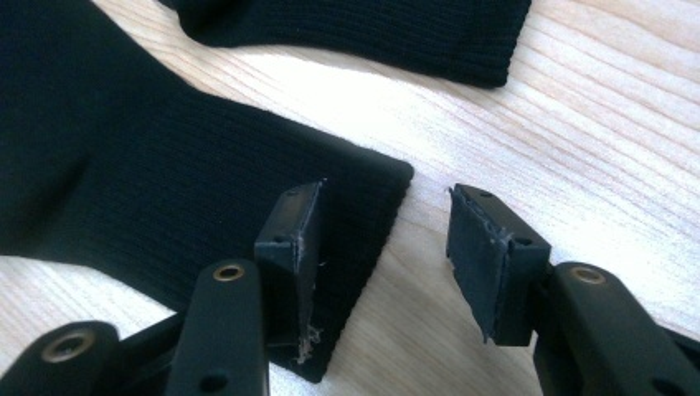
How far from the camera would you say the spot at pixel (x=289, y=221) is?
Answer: 7.6 centimeters
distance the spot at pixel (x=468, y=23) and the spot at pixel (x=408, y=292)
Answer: 10.2 centimeters
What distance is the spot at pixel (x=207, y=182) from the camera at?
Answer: 12.4 centimeters
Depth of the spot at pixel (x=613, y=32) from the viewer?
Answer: 13.0 centimeters
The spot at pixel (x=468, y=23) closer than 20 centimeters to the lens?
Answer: yes
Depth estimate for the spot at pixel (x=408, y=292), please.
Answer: 11.2 centimeters
